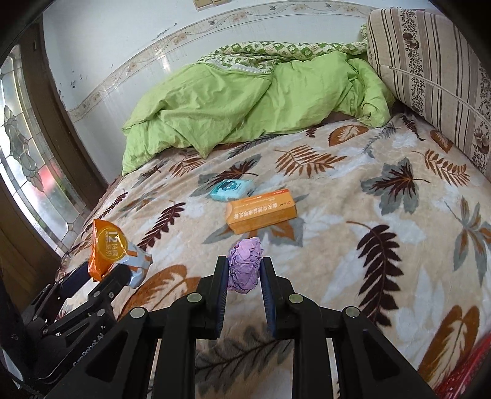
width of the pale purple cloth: 0.02 m
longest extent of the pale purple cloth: 0.04 m
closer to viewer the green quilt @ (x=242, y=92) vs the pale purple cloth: The pale purple cloth
